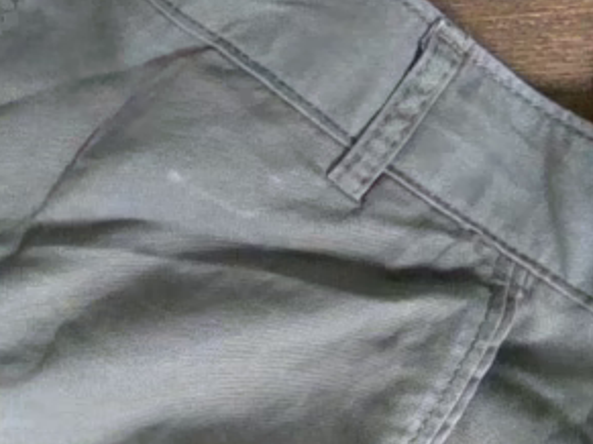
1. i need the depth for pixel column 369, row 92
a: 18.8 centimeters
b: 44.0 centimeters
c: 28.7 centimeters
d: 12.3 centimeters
a
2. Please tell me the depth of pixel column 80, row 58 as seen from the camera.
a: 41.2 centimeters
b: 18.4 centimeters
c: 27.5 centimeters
b
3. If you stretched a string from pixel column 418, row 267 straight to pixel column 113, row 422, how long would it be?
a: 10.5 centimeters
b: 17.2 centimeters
a
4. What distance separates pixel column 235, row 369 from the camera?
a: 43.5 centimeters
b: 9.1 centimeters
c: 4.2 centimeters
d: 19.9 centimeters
d
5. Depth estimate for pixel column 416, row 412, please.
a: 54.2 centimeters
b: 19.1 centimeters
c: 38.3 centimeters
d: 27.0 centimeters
b
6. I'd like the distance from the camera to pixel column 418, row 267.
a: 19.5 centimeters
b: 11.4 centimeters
a
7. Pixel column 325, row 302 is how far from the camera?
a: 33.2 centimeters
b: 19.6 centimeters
b
